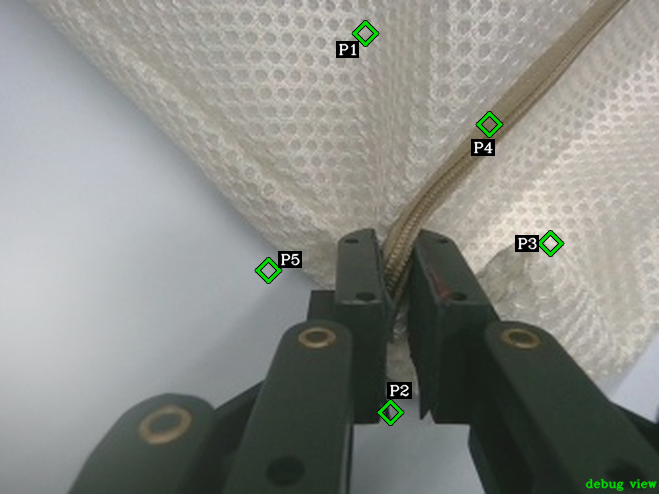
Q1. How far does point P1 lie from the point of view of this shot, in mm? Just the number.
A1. 104

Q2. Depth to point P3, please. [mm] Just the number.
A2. 108

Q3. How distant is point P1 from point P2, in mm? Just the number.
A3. 89

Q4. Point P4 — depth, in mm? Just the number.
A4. 99

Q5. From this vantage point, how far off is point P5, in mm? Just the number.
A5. 116

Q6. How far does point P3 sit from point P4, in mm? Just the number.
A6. 34

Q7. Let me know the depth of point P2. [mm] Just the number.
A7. 104

